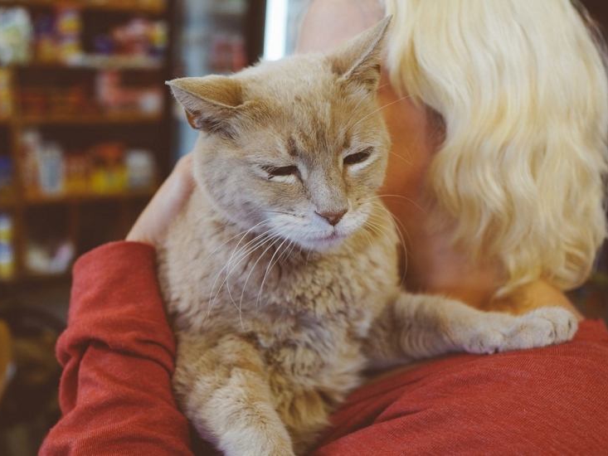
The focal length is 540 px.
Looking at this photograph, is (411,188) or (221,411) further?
(411,188)

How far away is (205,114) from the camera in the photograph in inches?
33.2

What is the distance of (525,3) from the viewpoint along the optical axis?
3.26 feet

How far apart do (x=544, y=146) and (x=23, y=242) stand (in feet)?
10.7

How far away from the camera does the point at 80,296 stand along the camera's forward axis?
972mm

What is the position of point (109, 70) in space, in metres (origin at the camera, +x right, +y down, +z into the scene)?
(-1.25, -1.01, 3.47)

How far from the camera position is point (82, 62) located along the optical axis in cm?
334

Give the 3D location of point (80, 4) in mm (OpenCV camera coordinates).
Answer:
(-1355, -1357, 3281)

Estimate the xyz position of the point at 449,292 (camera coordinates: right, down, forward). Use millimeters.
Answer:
(313, 139, 1166)

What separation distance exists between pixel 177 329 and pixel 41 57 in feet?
9.42

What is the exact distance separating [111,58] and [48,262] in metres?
1.38

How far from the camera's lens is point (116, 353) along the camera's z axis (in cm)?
86

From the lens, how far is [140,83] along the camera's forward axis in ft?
12.4

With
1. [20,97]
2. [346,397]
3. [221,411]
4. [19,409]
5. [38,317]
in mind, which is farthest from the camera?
[20,97]

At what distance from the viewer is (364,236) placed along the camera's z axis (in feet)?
3.24

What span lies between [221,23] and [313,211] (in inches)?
124

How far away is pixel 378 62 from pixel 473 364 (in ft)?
1.73

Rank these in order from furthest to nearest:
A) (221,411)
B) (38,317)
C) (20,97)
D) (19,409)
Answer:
(20,97) > (38,317) > (19,409) > (221,411)

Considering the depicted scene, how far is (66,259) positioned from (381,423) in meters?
3.15

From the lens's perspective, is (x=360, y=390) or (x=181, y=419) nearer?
(x=181, y=419)

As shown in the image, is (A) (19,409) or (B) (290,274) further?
(A) (19,409)

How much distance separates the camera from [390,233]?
40.2 inches

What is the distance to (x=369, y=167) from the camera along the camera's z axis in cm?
92
